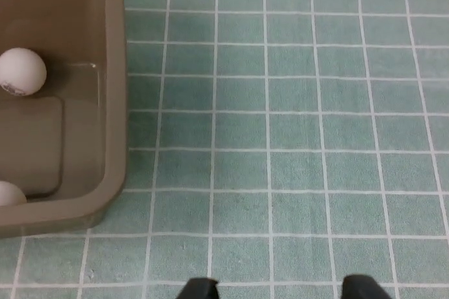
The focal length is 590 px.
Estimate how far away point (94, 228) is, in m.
0.471
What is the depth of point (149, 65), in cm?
55.5
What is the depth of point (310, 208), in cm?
48.7
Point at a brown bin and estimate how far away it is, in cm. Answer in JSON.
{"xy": [42, 142], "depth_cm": 50.8}
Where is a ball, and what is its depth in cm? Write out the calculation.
Pixel: (19, 67)
Edges: (10, 93), (31, 50)
Span in pixels = √((31 − 10)² + (93 − 50)²) = 48 px
Real span ≈ 4.1 cm
Depth = focal length × real span ÷ span in pixels = 590 × 4.1 ÷ 48 = 50.4 cm
